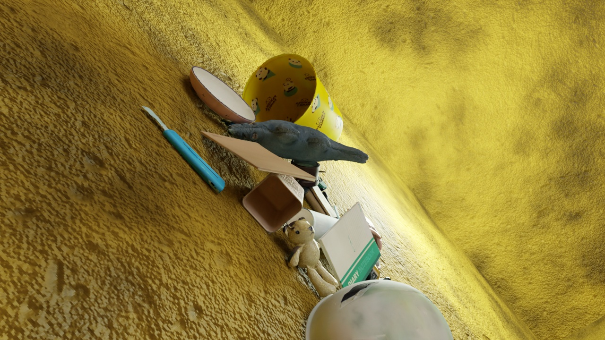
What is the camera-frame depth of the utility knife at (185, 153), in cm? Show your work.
Edge pixels: (142, 106), (224, 188)
Real span parallel to the image plane ~ 20.5 cm
Span in the image = sqrt((224 - 142)**2 + (188 - 106)**2) = 116 px
Focal length ~ 430 px
Distance = focal length * real span / span in the image = 430 * 20.5 / 116 = 76.0 cm
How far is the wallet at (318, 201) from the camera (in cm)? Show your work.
Edge pixels: (313, 187), (333, 217)
Real span parallel to the image plane ~ 9.6 cm
Span in the image = sqrt((333 - 313)**2 + (217 - 187)**2) = 36 px
Distance = focal length * real span / span in the image = 430 * 9.6 / 36 = 114.7 cm
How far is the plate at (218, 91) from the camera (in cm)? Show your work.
Edge pixels: (190, 69), (254, 121)
Real span parallel to the image plane ~ 19.7 cm
Span in the image = sqrt((254 - 190)**2 + (121 - 69)**2) = 82 px
Distance = focal length * real span / span in the image = 430 * 19.7 / 82 = 103.3 cm
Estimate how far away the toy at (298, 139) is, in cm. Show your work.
Edge pixels: (228, 125), (365, 162)
Real span parallel to the image plane ~ 34.8 cm
Span in the image = sqrt((365 - 228)**2 + (162 - 125)**2) = 142 px
Distance = focal length * real span / span in the image = 430 * 34.8 / 142 = 105.4 cm
